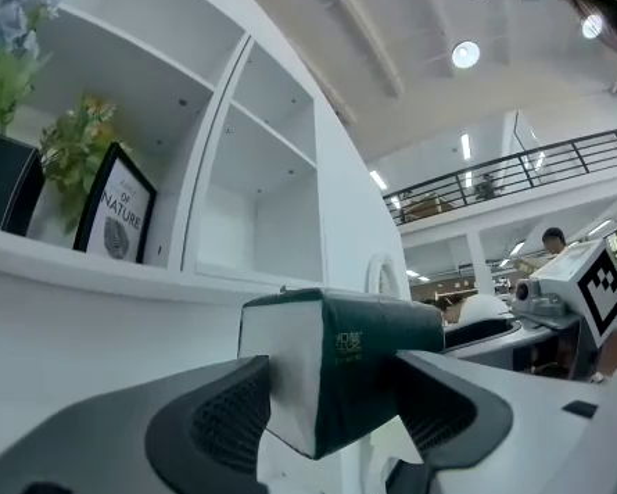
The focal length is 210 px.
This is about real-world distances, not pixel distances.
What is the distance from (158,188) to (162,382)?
0.46 meters

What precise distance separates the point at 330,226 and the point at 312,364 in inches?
38.44

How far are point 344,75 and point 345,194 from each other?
4.41 meters

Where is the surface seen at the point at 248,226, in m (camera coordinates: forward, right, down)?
(0.619, -0.179, -0.061)

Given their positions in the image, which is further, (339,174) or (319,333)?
(339,174)

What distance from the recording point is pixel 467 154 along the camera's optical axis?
180.69 inches

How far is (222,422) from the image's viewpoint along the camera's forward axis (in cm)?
7.0

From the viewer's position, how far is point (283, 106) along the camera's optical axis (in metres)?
0.64

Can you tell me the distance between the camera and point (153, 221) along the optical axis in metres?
0.35

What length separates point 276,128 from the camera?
71.2 centimetres

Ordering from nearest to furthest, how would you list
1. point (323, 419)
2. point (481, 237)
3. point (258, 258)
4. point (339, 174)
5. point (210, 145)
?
1. point (323, 419)
2. point (210, 145)
3. point (258, 258)
4. point (339, 174)
5. point (481, 237)

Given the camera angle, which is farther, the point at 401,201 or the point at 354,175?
the point at 401,201

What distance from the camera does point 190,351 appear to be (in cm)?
39.9

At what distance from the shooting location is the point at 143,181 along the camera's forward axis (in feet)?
1.16

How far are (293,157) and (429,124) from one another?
5.33m

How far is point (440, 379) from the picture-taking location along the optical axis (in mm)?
71

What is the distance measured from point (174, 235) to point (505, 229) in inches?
193.17

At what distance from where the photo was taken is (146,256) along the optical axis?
1.084 ft

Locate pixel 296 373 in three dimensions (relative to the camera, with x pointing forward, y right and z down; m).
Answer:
(0.098, -0.007, 0.065)

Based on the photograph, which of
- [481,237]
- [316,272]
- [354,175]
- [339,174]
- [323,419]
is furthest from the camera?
[481,237]

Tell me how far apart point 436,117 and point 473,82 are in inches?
53.90

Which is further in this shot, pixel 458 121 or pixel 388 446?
pixel 458 121

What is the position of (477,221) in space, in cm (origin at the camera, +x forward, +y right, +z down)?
(315.5, 309.7, -50.7)
